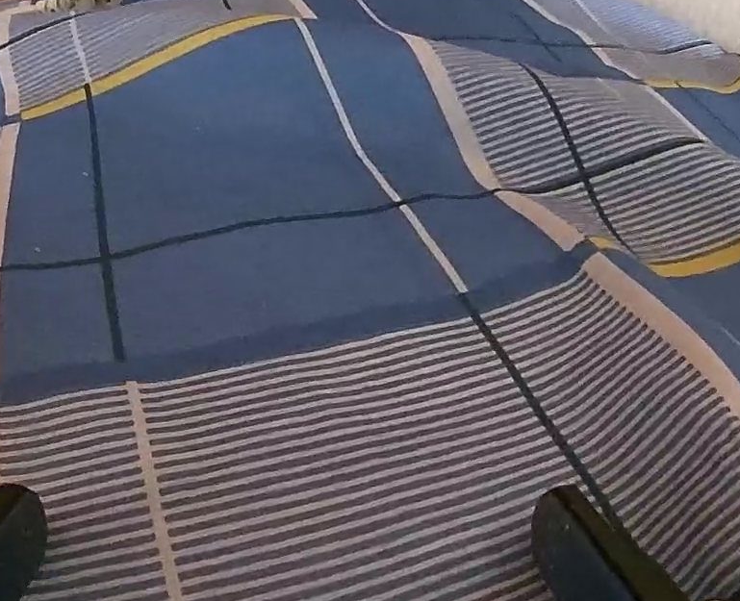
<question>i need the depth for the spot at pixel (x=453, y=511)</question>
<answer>Depth: 12cm.</answer>
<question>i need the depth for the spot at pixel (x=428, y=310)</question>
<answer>Depth: 16cm.</answer>
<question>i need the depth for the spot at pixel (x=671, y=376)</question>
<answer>Depth: 13cm.</answer>
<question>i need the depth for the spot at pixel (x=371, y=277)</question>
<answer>Depth: 17cm.</answer>
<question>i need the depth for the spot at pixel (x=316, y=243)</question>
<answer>Depth: 18cm.</answer>
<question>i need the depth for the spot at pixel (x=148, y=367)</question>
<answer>Depth: 14cm.</answer>
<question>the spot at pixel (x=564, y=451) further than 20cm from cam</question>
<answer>Nope.</answer>
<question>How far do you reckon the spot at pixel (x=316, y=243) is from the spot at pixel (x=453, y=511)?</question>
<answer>Approximately 9cm.</answer>
